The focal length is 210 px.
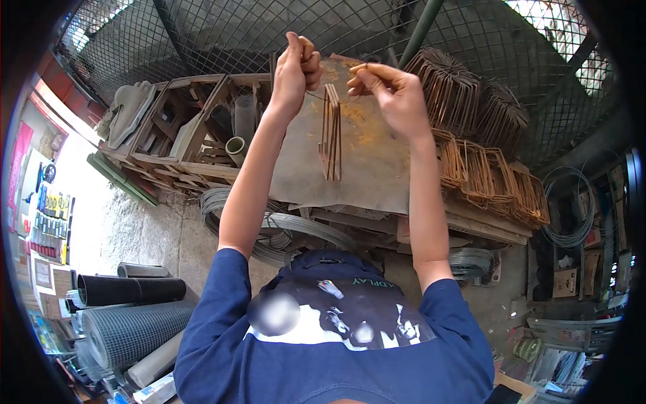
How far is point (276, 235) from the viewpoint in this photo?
1412mm

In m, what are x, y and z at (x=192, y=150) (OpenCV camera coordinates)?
(-0.629, -0.244, 0.819)

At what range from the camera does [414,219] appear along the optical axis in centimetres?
32.7

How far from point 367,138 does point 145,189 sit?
197.4 cm

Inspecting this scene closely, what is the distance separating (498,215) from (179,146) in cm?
169.6

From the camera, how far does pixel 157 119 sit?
35.74 inches

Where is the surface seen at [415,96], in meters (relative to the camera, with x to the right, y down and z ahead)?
(0.111, -0.129, 0.213)

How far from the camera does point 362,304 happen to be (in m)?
0.29

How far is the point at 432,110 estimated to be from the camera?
1.807 ft

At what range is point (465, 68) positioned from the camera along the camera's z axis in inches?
18.61

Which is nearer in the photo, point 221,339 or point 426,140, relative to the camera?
point 221,339

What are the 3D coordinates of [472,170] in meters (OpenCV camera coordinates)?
(0.478, -0.099, 0.539)

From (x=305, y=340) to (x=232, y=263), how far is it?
0.16 m

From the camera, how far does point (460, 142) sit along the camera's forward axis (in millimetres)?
537

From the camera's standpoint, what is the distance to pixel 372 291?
0.32 meters

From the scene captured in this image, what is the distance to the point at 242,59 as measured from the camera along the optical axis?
95.3 cm

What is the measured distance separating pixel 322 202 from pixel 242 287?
30.2 cm

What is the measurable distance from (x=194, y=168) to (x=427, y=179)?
0.91 m

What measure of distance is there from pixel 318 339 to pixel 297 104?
0.964 feet
